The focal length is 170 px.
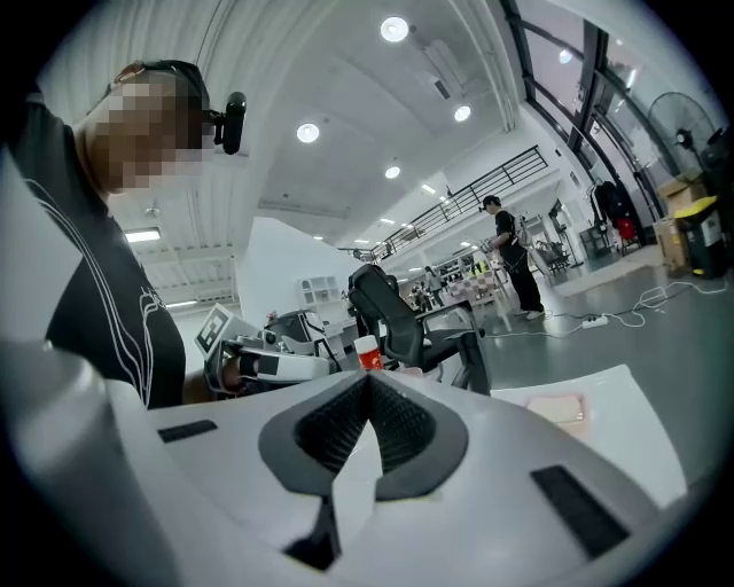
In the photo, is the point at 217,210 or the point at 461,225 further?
the point at 461,225

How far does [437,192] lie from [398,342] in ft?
23.415

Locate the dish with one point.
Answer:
(559, 409)

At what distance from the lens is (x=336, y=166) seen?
4809 mm

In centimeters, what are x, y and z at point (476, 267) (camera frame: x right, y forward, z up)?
(149.3, 221.4, 26.8)

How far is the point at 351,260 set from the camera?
4.976 meters

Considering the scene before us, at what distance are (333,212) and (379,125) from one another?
155.06 inches

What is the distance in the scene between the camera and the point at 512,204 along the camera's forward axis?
3.852 m

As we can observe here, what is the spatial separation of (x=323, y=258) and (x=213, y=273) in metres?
2.630

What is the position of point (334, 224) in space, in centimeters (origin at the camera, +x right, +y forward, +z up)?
(-169.0, 771.7, 292.1)

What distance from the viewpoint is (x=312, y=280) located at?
3798 millimetres

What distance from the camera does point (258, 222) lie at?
320.3cm

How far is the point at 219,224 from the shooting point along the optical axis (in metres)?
1.928

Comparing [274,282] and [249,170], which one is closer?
[249,170]

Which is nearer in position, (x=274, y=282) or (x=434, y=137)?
(x=274, y=282)

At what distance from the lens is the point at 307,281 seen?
3.694 metres

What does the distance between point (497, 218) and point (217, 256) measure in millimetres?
4236

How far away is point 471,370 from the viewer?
27.8 cm
